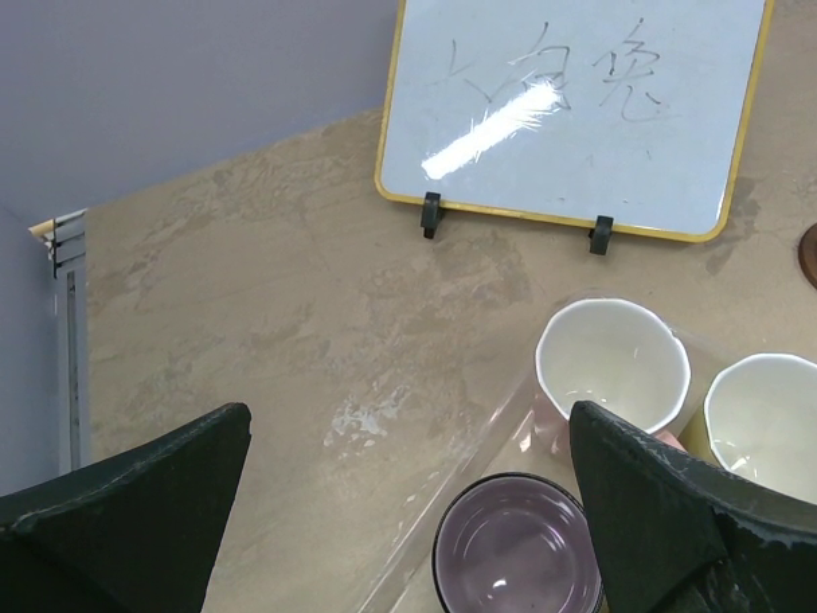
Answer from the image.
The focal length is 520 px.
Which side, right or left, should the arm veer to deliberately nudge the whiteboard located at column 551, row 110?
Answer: right
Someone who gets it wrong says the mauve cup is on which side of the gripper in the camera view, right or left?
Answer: left
